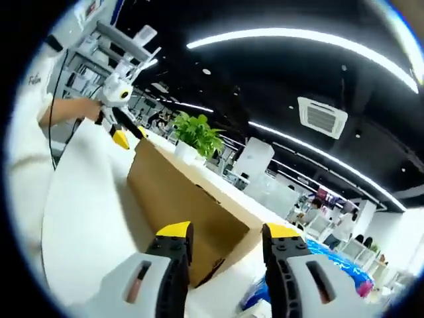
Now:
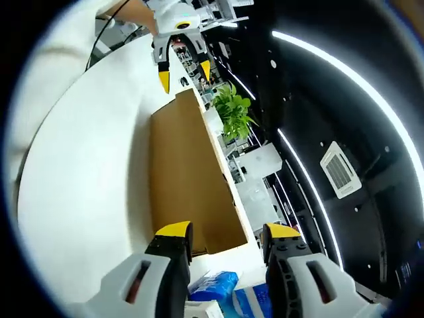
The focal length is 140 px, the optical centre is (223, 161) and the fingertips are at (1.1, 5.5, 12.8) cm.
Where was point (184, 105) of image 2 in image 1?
[146, 153]
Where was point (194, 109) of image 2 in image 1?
[154, 152]
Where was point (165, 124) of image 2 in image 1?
[140, 178]
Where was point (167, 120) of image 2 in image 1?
[141, 174]
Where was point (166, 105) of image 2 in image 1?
[133, 162]
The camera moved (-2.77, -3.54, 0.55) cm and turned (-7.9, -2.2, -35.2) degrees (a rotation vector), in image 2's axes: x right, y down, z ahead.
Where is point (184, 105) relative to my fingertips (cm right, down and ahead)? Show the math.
Same point in image 1: (146, 153)
Lens distortion: too large to triangulate
Estimated depth ≈ 24.0 cm
Right of the camera ≈ -7.3 cm
Down from the camera ≈ -10.6 cm
Offset = (right, down, depth) − fingertips = (-7.3, -10.6, 24.0) − (1.1, 5.5, 12.8) = (-8.4, -16.1, 11.2) cm
Between the fingers? no
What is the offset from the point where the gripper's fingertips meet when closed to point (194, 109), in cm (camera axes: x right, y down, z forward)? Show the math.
Same point in image 1: (154, 152)
Lens distortion: too large to triangulate
Estimated depth ≈ 22.4 cm
Right of the camera ≈ -5.0 cm
Down from the camera ≈ -8.9 cm
Offset = (right, down, depth) − fingertips = (-5.0, -8.9, 22.4) − (1.1, 5.5, 12.8) = (-6.1, -14.4, 9.6) cm
Between the fingers? no
